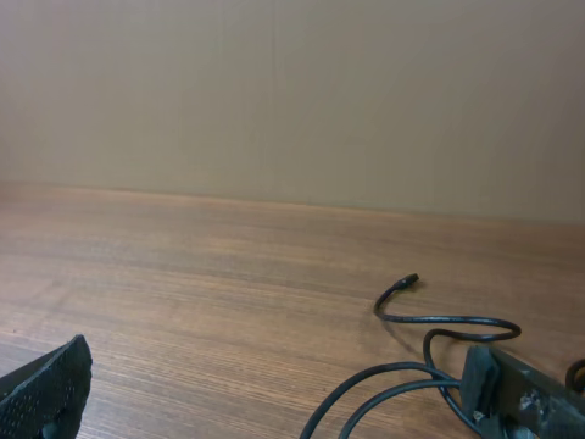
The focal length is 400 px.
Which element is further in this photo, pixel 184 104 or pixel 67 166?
pixel 67 166

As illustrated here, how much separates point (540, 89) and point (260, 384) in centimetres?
50.0

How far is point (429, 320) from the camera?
390 mm

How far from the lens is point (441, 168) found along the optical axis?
590mm

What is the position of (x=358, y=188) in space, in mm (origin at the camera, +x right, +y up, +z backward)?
(105, 50, -633)

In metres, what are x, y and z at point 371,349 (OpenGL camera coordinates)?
(0.071, -0.118, -0.360)

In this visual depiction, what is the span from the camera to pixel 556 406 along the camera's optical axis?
6.8cm

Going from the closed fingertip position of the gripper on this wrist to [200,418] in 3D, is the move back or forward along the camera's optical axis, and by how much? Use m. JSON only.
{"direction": "forward", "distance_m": 0.201}

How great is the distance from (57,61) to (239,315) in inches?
22.58

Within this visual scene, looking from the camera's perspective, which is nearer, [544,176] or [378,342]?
[378,342]

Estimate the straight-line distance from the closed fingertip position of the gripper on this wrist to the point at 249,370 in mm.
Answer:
264

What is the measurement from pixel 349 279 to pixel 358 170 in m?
0.221

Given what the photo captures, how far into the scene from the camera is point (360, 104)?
578mm

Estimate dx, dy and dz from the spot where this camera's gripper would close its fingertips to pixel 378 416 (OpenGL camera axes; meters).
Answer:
(0.067, -0.113, -0.203)

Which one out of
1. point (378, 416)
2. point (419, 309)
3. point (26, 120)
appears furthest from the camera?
point (26, 120)

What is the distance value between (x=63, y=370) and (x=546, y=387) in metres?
0.095

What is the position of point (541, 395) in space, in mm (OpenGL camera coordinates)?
(45, -32, -72)

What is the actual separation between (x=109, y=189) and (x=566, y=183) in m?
0.762

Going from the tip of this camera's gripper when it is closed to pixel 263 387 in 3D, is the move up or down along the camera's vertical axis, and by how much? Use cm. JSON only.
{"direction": "down", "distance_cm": 10.3}

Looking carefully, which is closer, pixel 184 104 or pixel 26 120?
pixel 184 104

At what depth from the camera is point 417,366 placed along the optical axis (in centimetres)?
33.6

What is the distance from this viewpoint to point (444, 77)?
0.536 metres

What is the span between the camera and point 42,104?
711 mm

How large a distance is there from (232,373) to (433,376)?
6.61 inches

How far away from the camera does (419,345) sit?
36.2cm

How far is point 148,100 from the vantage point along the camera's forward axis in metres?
0.657

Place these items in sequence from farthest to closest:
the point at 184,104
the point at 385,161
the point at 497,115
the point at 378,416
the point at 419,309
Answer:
the point at 184,104 > the point at 385,161 > the point at 497,115 > the point at 419,309 > the point at 378,416
